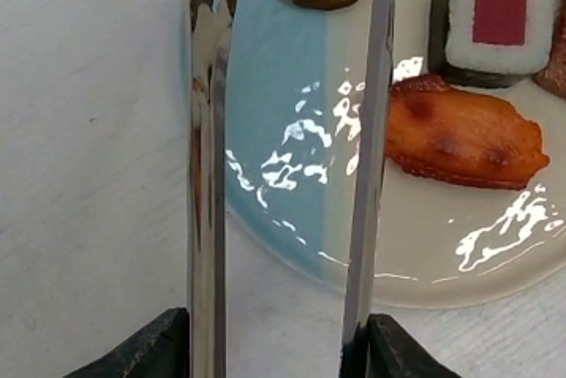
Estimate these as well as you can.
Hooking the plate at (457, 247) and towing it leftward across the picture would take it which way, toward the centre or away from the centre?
toward the centre
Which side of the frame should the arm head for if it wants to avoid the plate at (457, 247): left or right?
left
